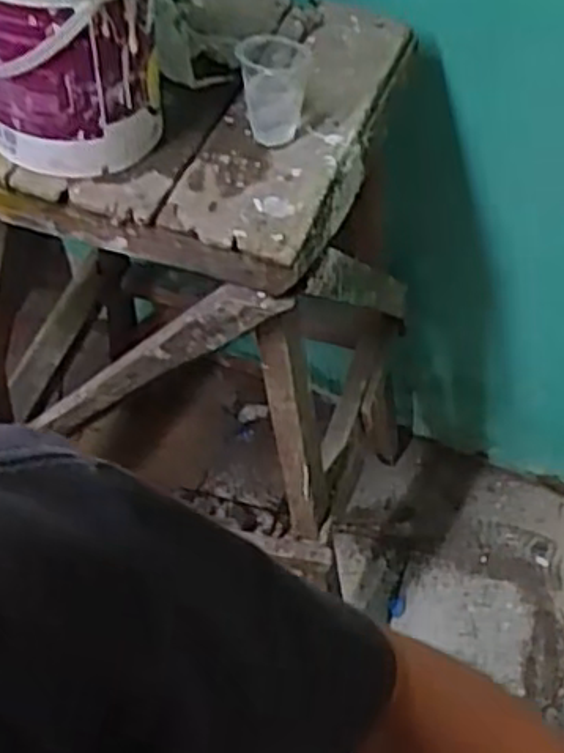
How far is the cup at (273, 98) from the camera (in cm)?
95.3
